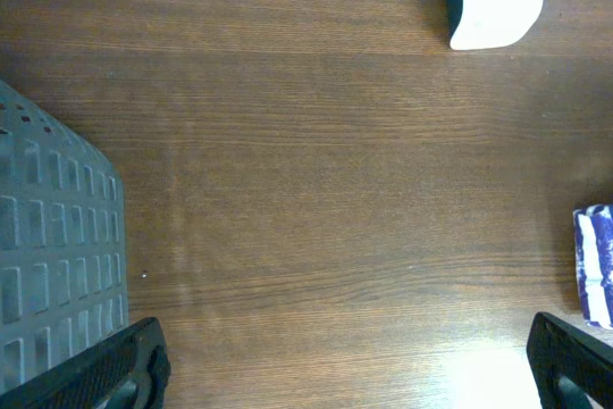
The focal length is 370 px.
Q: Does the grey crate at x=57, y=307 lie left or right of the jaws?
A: The answer is left.
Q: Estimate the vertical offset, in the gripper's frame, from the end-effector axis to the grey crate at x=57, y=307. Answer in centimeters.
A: You'd move 8.6 centimeters down.
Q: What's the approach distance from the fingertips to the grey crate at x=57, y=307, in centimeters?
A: About 10.6 centimeters.
